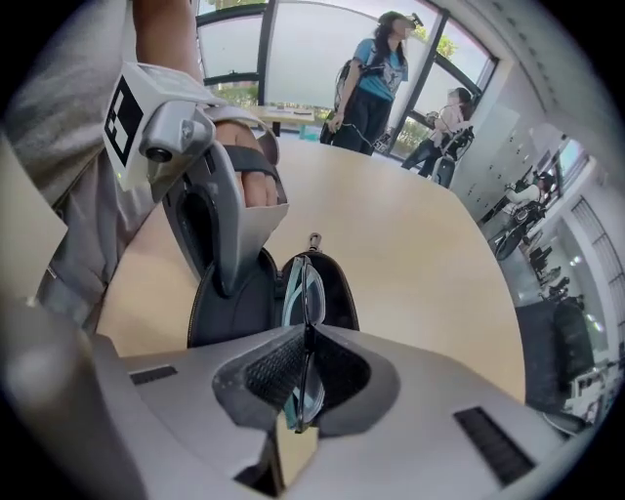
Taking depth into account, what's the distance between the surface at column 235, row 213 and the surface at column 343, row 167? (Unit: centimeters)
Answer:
approx. 39.1cm
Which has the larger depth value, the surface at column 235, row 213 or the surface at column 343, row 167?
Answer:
the surface at column 343, row 167
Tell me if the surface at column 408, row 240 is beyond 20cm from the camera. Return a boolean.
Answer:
true
